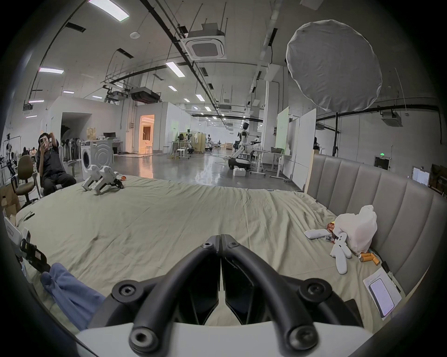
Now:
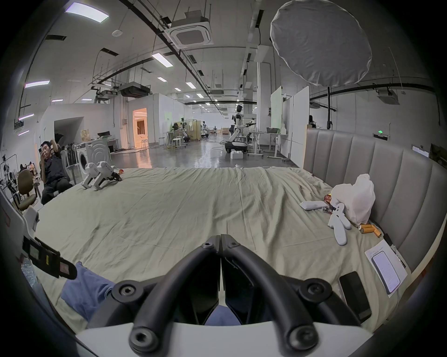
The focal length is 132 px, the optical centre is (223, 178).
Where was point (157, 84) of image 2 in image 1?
[167, 92]
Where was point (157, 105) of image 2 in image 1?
[165, 114]
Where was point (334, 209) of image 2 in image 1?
[336, 238]
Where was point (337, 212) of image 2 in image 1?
[339, 241]
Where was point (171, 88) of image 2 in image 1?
[180, 98]
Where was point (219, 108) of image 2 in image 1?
[225, 123]
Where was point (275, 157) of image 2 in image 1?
[277, 177]
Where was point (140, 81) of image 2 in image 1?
[151, 88]
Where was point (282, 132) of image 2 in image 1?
[286, 152]
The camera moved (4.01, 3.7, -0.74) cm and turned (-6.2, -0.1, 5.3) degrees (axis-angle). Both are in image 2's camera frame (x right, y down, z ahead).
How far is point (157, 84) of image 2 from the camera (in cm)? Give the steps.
Match in image 1: (167, 92)
Lens distortion: too large to triangulate
Depth by eye ≈ 549.8 cm
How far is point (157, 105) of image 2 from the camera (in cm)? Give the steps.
Match in image 1: (165, 114)
Lens distortion: too large to triangulate
Depth by eye ≈ 566.4 cm
